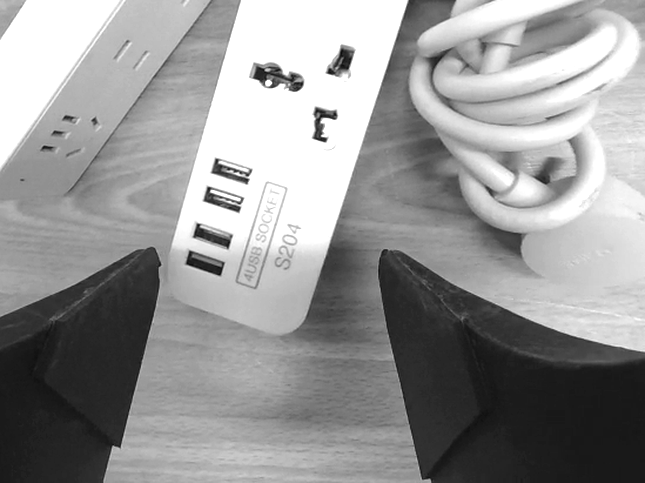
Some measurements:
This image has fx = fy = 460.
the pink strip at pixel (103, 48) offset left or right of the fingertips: 5 centimeters left
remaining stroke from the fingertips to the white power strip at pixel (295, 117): 3 centimeters
